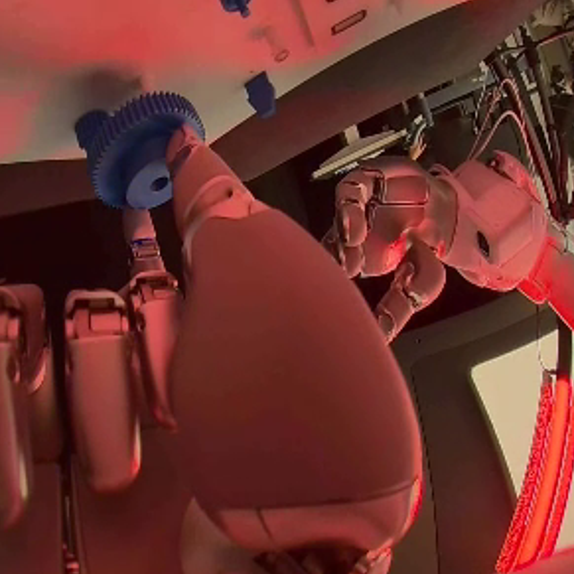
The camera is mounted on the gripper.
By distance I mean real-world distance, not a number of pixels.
> distance from the spot at pixel <93, 24> to the spot at pixel <421, 348>? Roughly is fine. Write numbers in words.
two hundred ninety-five centimetres
> Between the spot at pixel <38, 0> and the spot at pixel <143, 52>, which is nearer the lens?
the spot at pixel <38, 0>
> Which is nearest the camera out of the spot at pixel <93, 24> and the spot at pixel <93, 79>?
the spot at pixel <93, 24>
> Let me know the depth of the spot at pixel <279, 71>. Roughly is fine. Write numbers in words.
eighteen centimetres
